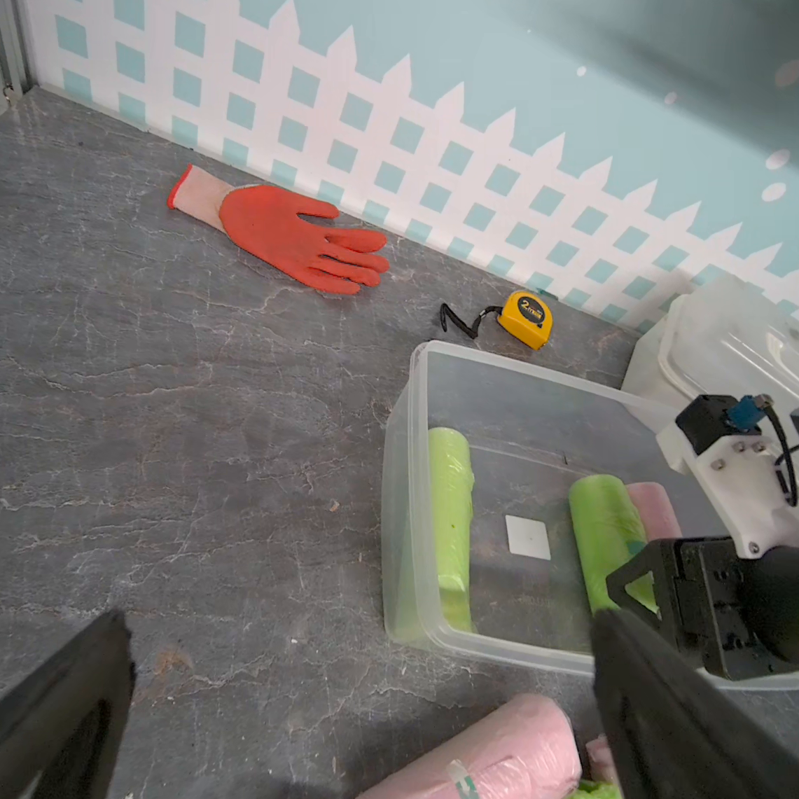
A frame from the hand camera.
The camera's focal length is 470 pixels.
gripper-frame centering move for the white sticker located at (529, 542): Right 147 millimeters and down 210 millimeters
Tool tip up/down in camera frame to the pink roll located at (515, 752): Down
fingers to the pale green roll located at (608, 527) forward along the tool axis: 226 millimeters
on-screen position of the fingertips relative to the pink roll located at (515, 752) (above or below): Above
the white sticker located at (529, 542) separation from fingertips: 347 millimeters
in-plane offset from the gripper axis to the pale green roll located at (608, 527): Right 206 millimeters and down 186 millimeters
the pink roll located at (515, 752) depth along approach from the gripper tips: 87 millimeters
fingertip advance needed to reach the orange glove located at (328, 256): 426 millimeters
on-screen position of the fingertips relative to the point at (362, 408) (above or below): Below
